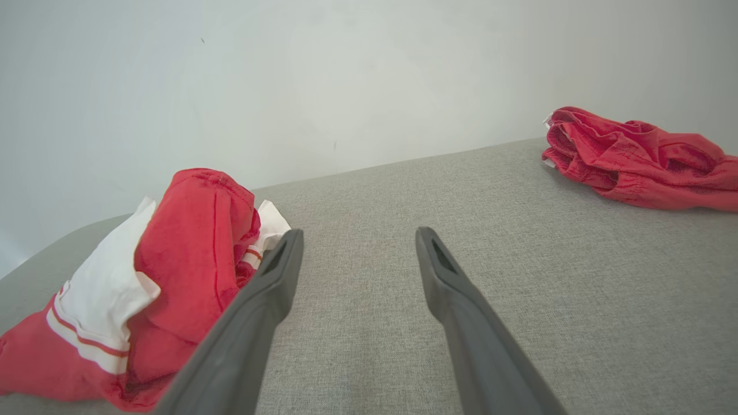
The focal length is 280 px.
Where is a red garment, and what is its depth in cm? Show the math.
Pixel: (654, 169)
Edges: (635, 205), (651, 125)
Size in pixels = √((651 − 635)² + (205 − 125)²) = 82 px
True size ≈ 7.0 cm
Distance from the camera = focal length × true size / size in pixels = 280 × 7.0 / 82 = 23.9 cm
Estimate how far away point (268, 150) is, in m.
0.619
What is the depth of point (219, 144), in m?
0.621
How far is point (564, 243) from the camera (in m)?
0.225
